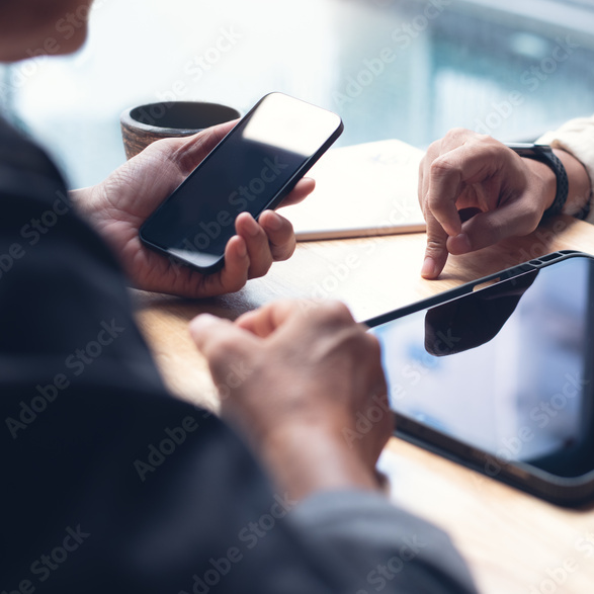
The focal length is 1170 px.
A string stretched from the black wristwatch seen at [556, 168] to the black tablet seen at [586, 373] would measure 29.5 centimetres.
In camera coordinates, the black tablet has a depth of 60.5 centimetres.
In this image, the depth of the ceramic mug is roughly 83.3 centimetres.
